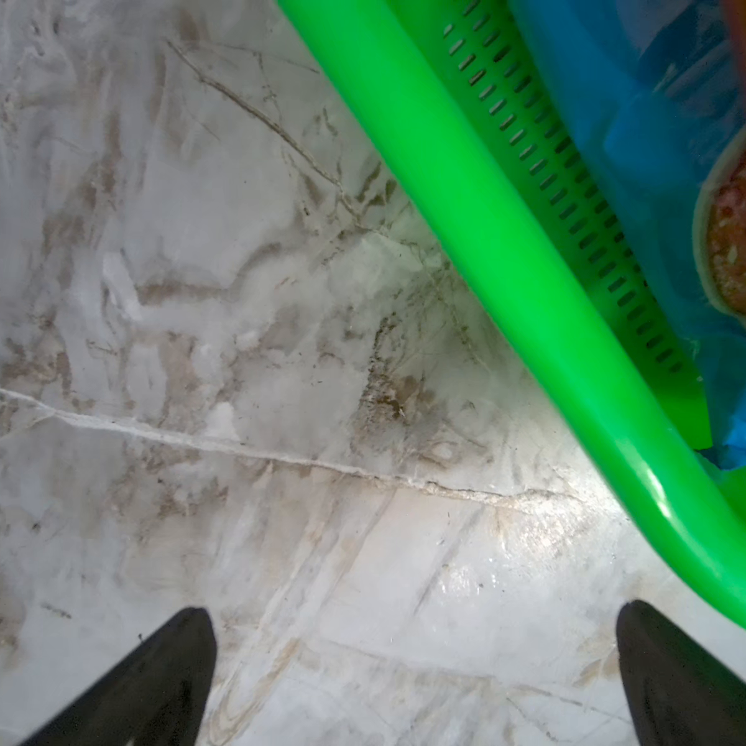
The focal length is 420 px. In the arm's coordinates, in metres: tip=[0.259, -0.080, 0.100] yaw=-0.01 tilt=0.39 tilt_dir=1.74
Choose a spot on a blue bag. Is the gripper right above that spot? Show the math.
Blue bag: at (644, 128)
Spot straight below the gripper: (430, 489)
Error right in the image ~ 0.056 m
Error up in the image ~ 0.110 m
Image right, in the arm's axes = (cos(yaw), sin(yaw)) = (cos(-0.01), sin(-0.01)) = (1.000, -0.010)
Image up, in the arm's axes = (-sin(yaw), cos(yaw)) = (0.010, 1.000)
Move = error right * image right + error up * image up = 0.056 * (1.000, -0.010) + 0.110 * (0.010, 1.000) = (0.057, 0.109) m
Goal = tip + move = (0.259, -0.080) + (0.057, 0.109) = (0.316, 0.029) m
Length of the move = sqrt(0.057**2 + 0.109**2) = 0.123 m
Lined up (within 0.02 m)? 0.123 >= 0.02, so no
